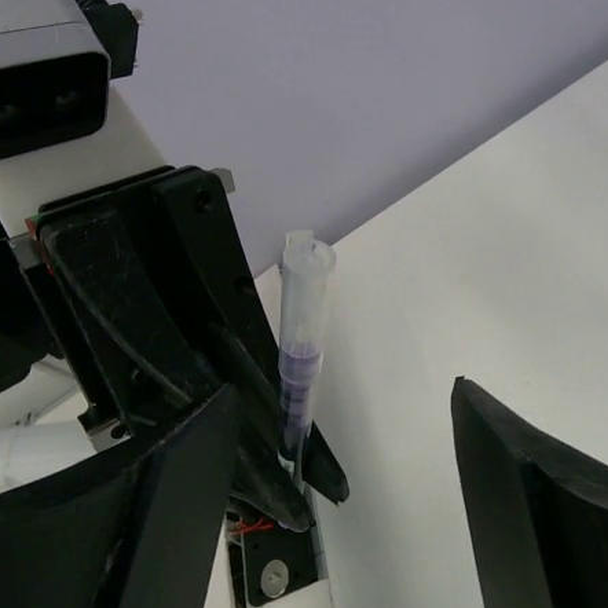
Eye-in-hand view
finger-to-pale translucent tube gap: 1.5 centimetres
